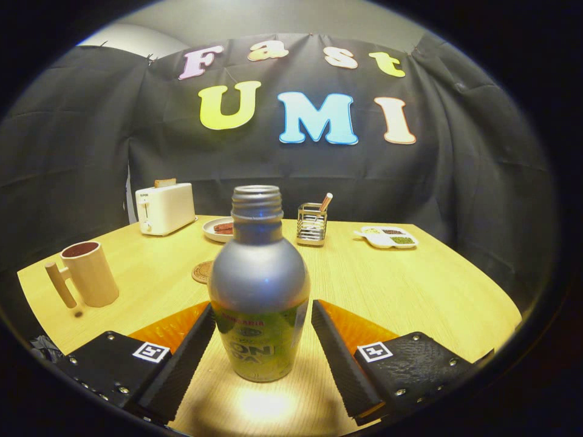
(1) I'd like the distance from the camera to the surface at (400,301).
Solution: ~247 millimeters
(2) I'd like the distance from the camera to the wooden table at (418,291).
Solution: ~265 millimeters
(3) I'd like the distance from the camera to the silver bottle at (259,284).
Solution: ~93 millimeters
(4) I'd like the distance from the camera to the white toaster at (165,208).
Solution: ~526 millimeters
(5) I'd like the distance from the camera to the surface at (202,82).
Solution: ~760 millimeters
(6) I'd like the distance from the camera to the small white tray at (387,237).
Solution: ~495 millimeters
